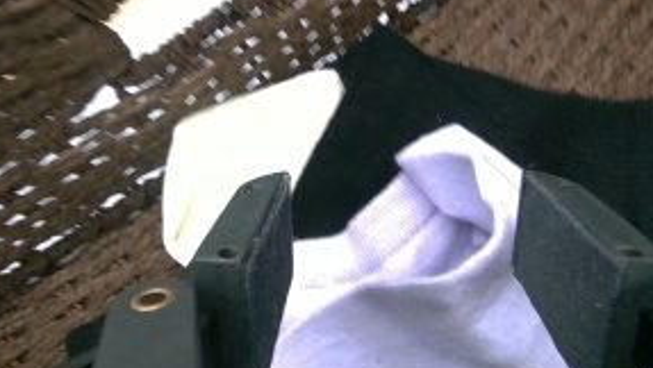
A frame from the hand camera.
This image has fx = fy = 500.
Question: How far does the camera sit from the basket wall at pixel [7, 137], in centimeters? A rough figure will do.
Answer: About 18 cm from the camera.

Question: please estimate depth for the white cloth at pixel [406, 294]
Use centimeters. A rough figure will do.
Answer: 12 cm, roughly.

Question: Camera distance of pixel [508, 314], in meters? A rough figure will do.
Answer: Depth: 0.11 m.

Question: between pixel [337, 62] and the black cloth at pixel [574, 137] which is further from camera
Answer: Pixel [337, 62] is further away.

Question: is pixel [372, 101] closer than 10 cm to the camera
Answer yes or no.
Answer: no

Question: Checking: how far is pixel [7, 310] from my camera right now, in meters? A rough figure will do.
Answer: Somewhere near 0.22 m.

